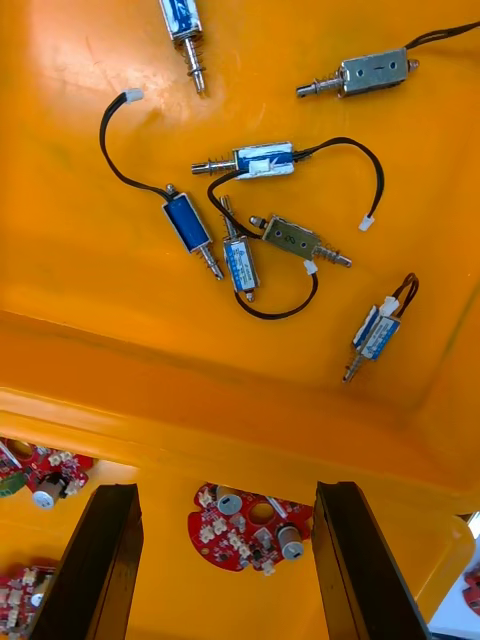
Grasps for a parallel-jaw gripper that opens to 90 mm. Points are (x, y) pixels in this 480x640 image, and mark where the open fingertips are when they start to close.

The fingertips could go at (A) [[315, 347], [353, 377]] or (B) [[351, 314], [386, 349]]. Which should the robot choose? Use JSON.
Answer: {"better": "B", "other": "blocked"}

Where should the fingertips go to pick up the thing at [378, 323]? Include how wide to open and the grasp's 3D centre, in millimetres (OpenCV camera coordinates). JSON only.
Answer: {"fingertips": [[345, 317], [393, 350]], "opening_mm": 38, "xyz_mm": [84, 15, 238]}

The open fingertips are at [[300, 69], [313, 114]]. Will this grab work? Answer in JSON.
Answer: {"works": true}

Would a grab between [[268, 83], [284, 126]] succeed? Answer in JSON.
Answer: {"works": false, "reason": "misses"}

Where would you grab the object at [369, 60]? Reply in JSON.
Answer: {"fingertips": [[343, 38], [350, 120]]}

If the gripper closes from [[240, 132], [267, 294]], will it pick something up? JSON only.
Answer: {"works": true}

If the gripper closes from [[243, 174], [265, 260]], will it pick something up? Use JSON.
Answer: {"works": false, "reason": "too_narrow"}

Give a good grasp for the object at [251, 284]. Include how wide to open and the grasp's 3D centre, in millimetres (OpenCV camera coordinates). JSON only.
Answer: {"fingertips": [[276, 118], [303, 275]], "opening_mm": 84, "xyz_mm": [33, -59, 212]}

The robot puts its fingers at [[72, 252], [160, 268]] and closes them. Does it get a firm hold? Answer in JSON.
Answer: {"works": false, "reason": "misses"}

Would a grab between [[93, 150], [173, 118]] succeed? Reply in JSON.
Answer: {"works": true}

